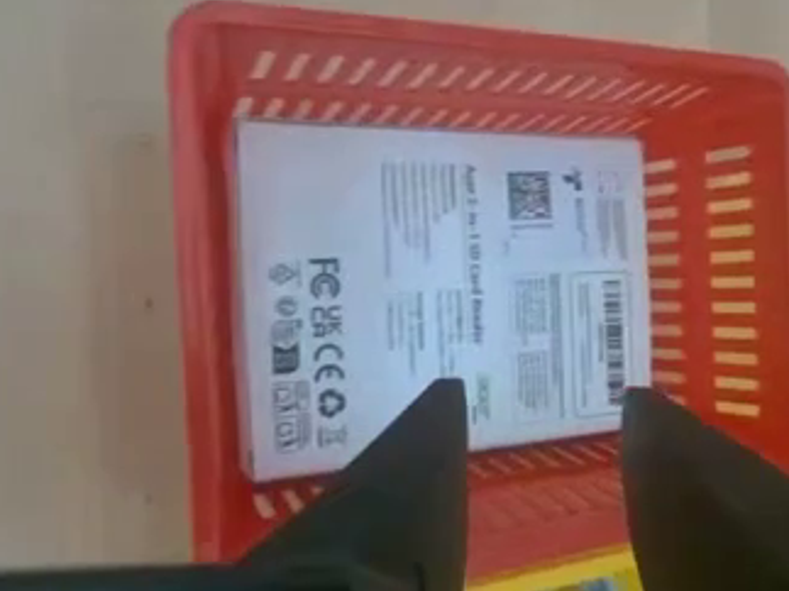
you're the gripper. is the red basket at pixel (294, 64) less than 6.2 cm from your fingertips?
[A] Yes
[B] No

B

